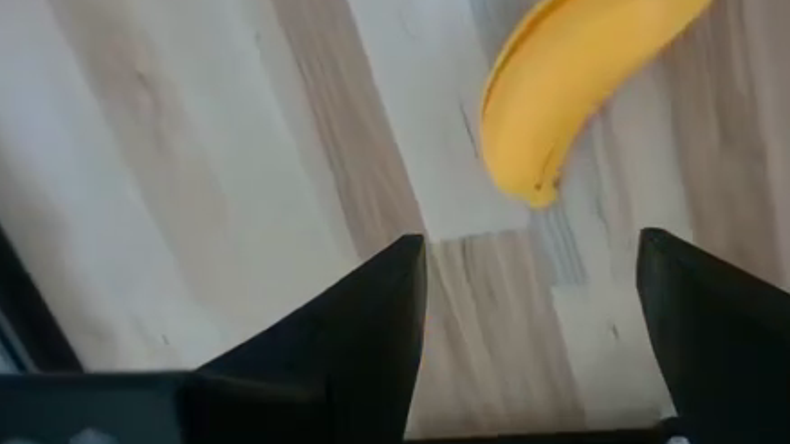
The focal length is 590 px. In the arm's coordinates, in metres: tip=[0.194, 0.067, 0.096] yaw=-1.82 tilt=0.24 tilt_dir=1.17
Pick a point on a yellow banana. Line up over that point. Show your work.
Yellow banana: at (587, 69)
Spot straight below the gripper: (570, 134)
Gap right in the picture ≈ 0.005 m
Gap up in the picture ≈ 0.022 m
Picture right, in the arm's axes = (cos(yaw), sin(yaw)) = (cos(-1.82), sin(-1.82)) = (-0.247, -0.969)
Picture up, in the arm's axes = (-sin(yaw), cos(yaw)) = (0.969, -0.247)
Move = gap right × picture right + gap up × picture up = 0.005 × (-0.247, -0.969) + 0.022 × (0.969, -0.247) = (0.020, -0.010) m
Target = tip + move = (0.194, 0.067) + (0.020, -0.010) = (0.214, 0.057) m
Distance to move = √(0.020² + (-0.010)²) = 0.022 m
Already lined up (within 0.02 m)? 0.022 ≥ 0.02, so no
